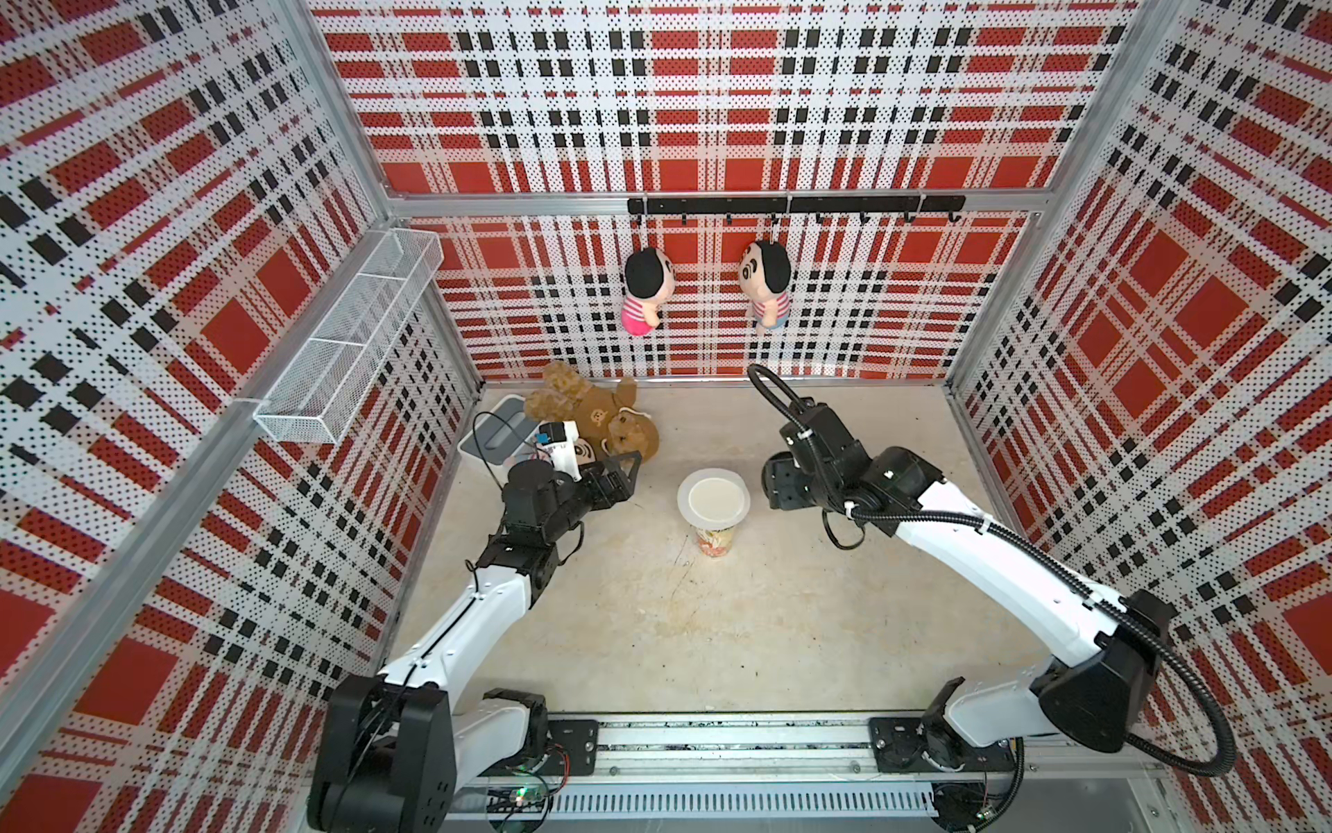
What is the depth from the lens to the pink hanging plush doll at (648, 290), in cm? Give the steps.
Edge pixels: (648, 246), (648, 334)
Real size: about 16.7 cm
Size in pixels = 334 - 246 = 88 px
Focal length: about 510 px
Distance from the camera = focal length * real size / size in pixels = 510 * 16.7 / 88 = 96.8 cm
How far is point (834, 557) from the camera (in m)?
0.948
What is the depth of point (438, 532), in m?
0.989
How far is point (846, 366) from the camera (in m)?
1.271
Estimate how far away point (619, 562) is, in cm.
94.7
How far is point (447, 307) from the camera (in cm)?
110.1
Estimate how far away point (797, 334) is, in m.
1.210
